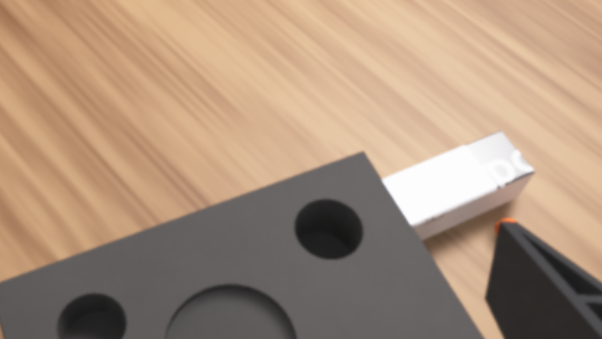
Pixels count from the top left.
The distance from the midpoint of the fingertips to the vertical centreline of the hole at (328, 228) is 2 in.
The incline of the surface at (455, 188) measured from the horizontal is 0°.
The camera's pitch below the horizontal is 56°.
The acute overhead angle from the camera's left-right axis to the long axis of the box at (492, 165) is 29°.
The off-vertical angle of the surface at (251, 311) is 90°.
